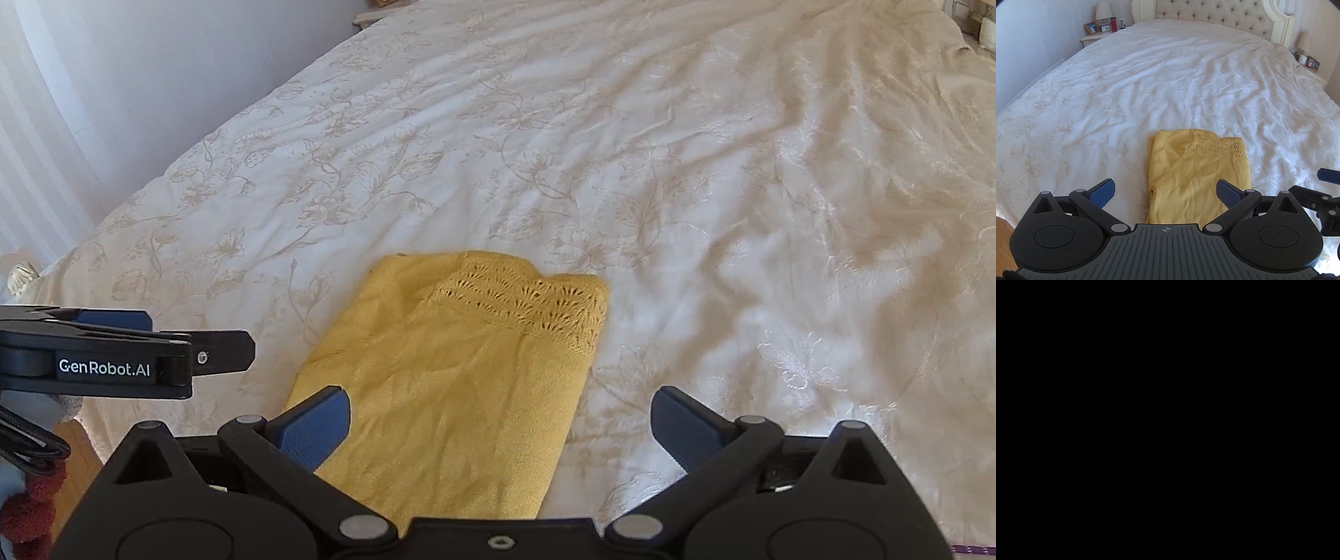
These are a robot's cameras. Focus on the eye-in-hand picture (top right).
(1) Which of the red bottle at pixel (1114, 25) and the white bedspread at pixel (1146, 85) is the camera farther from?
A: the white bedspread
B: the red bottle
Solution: B
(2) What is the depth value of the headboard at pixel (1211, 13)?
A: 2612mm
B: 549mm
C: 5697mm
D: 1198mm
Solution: D
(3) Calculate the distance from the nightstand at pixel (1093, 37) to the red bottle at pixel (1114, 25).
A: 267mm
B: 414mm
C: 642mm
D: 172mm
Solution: A
